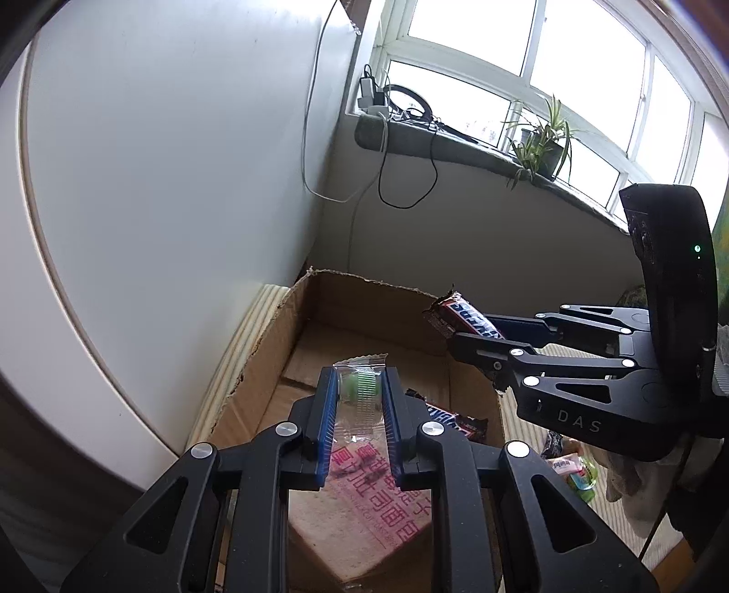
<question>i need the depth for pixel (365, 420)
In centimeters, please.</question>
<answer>About 11cm.</answer>
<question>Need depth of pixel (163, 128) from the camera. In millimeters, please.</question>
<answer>I'd say 91mm.</answer>
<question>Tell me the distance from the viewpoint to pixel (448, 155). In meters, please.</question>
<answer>It's roughly 0.55m from the lens.</answer>
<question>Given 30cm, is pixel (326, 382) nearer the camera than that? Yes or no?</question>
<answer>Yes</answer>
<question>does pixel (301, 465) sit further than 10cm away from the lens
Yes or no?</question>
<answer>No</answer>
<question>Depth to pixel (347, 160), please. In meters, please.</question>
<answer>Looks like 0.58m.</answer>
